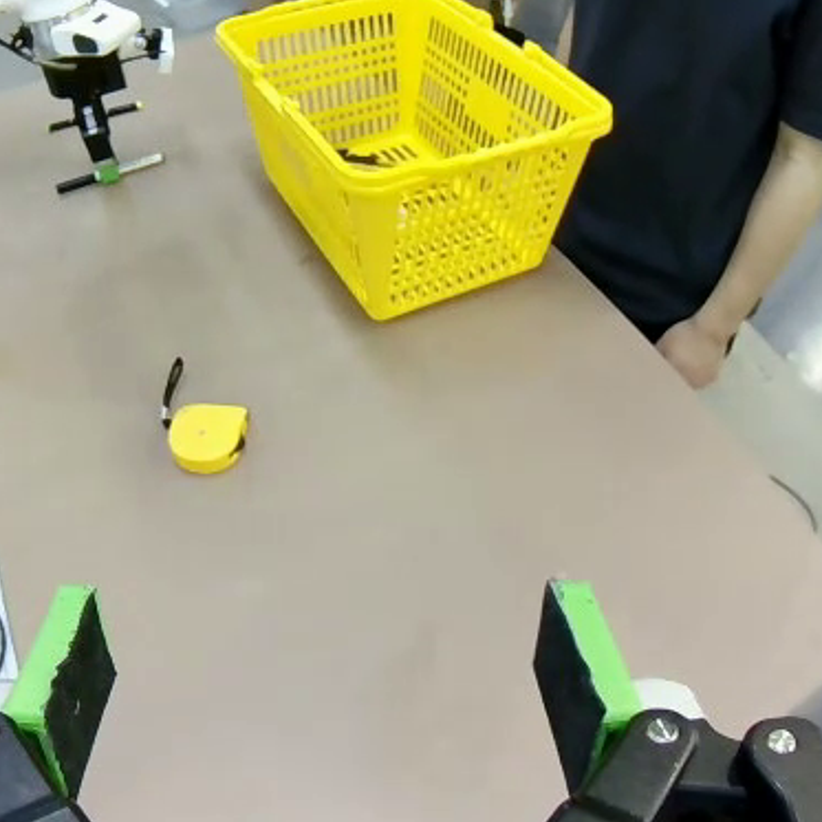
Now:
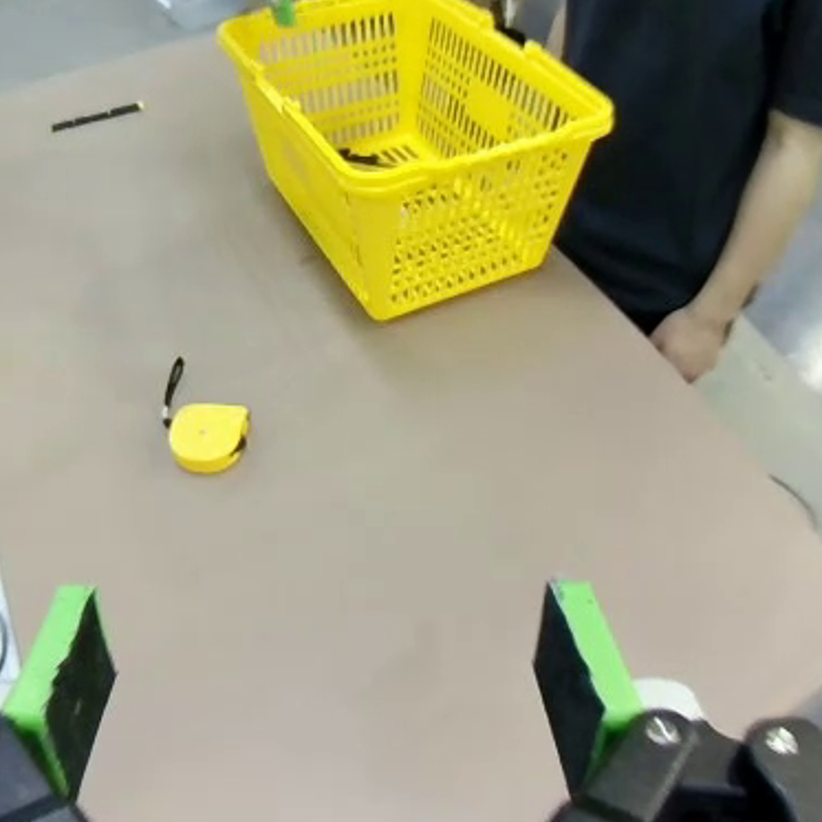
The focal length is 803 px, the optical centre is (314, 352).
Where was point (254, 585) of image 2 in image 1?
[253, 586]
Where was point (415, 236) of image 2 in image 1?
[414, 236]
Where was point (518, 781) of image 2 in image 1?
[520, 782]
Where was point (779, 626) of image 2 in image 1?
[779, 627]
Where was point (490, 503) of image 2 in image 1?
[490, 504]
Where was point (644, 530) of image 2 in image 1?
[644, 530]
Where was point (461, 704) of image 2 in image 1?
[461, 705]
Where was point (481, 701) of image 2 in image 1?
[481, 702]
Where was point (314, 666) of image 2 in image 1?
[313, 667]
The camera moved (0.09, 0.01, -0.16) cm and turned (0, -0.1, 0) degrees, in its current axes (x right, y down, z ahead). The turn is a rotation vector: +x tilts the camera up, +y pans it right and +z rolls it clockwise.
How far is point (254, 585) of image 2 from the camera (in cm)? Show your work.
In image 1: (253, 586)
Lens distortion: small
Without the rotation = (253, 586) rotated by (0, 0.1, 0) degrees = (254, 586)
Parallax in y = 586 − 585 = 1 px, too small to triangulate
Depth ≈ 56.5 cm
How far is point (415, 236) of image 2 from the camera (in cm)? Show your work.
In image 1: (414, 236)
Lens distortion: small
Without the rotation = (414, 236) rotated by (0, 0.1, 0) degrees = (415, 236)
Parallax in x = 415 − 415 = 0 px, too small to triangulate
Depth ≈ 64.6 cm
